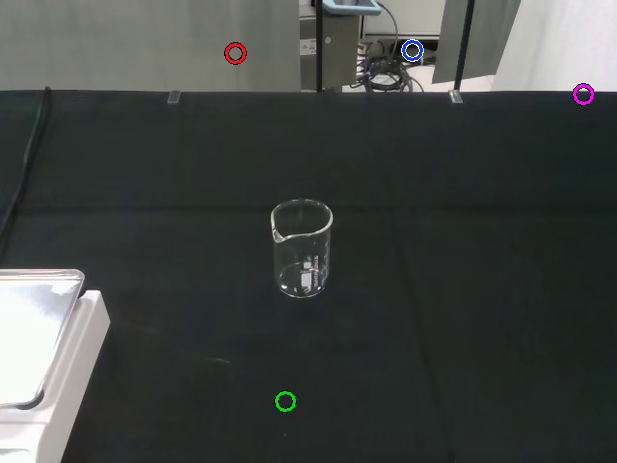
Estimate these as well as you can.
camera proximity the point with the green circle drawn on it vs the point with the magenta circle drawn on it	point with the green circle drawn on it
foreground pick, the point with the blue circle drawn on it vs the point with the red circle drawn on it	point with the red circle drawn on it
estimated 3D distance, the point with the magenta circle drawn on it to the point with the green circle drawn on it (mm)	802
